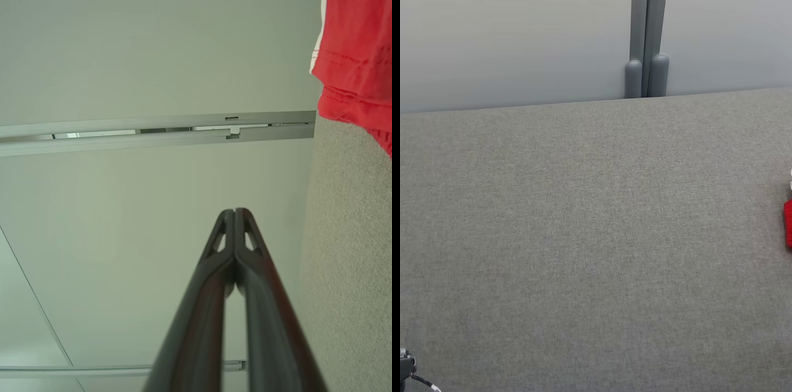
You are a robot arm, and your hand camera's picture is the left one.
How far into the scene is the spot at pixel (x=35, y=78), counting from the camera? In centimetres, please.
Roughly 61.8 centimetres.

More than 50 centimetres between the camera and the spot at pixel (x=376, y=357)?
No

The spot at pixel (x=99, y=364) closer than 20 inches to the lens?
No

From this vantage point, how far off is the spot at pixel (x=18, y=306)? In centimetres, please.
It's about 97.4 centimetres away.

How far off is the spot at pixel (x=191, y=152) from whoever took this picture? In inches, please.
That's 26.5 inches.

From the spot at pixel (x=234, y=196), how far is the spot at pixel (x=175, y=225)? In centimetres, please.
About 18.9 centimetres.

